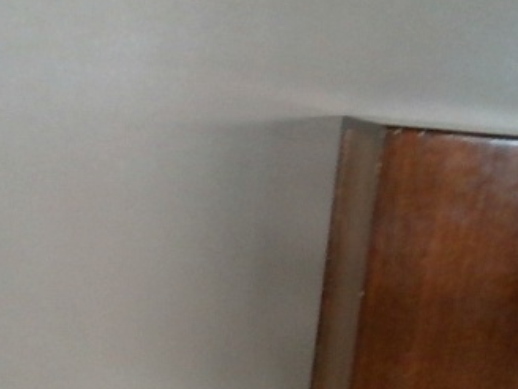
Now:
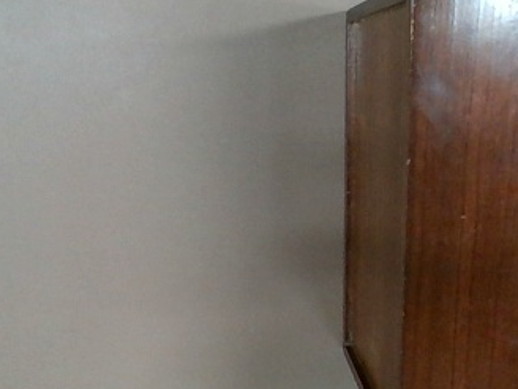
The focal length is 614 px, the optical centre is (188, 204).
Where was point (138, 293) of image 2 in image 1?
[113, 354]
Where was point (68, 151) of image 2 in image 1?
[64, 211]
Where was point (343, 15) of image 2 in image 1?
[339, 119]
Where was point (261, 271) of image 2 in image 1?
[233, 350]
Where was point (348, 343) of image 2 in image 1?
out of view
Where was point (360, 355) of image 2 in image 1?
out of view
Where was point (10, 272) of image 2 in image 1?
out of view
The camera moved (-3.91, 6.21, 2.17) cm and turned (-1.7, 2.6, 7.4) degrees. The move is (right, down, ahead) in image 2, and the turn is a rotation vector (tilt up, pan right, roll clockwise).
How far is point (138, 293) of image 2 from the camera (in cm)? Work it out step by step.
In image 1: (113, 354)
Lens distortion: small
With the camera's turn undone = (113, 354) rotated by (1.7, -2.6, -7.4) degrees = (104, 346)
Shift in y = 346 - 293 = 53 px
Pixels from centre = 346 - 204 = 142 px
Depth = (focal length × move down - pixels from centre × move ahead) / shift = (614 × 6.21 - 142 × 2.17) / 53 = (3812.94 - 308.14) / 53 = 3504.8 / 53 = 66.1 cm
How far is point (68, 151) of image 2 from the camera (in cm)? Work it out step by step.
In image 1: (64, 211)
Lens distortion: small
With the camera's turn undone = (64, 211) rotated by (1.7, -2.6, -7.4) degrees = (36, 211)
Shift in y = 211 - 151 = 60 px
Pixels from centre = 211 - 204 = 7 px
Depth = (focal length × move down - pixels from centre × move ahead) / shift = (614 × 6.21 - 7 × 2.17) / 60 = (3812.94 - 15.19) / 60 = 3797.75 / 60 = 63.3 cm
